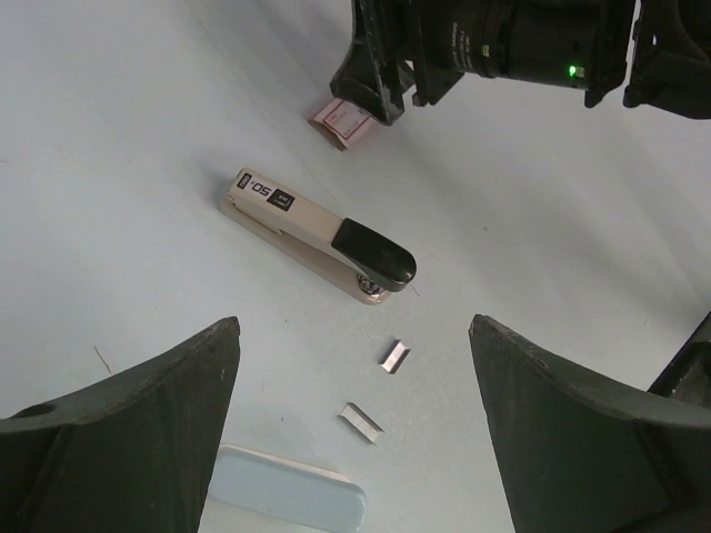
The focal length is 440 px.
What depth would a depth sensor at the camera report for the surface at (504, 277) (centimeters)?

42.1 centimetres.

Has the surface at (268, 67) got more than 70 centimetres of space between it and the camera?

No.

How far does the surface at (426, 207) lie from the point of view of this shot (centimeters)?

39.9 centimetres.

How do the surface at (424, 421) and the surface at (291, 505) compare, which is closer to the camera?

The surface at (291, 505).

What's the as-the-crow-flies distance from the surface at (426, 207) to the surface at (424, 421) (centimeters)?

18.7 centimetres.

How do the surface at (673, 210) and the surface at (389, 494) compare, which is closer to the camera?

The surface at (389, 494).

